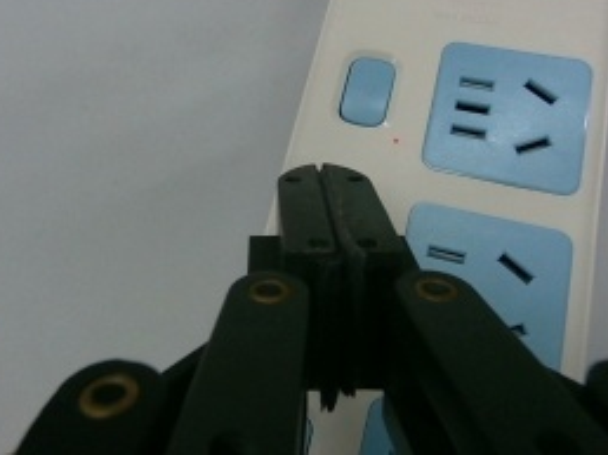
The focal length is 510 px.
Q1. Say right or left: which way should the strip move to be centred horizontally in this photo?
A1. left

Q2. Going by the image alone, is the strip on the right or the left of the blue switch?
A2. right

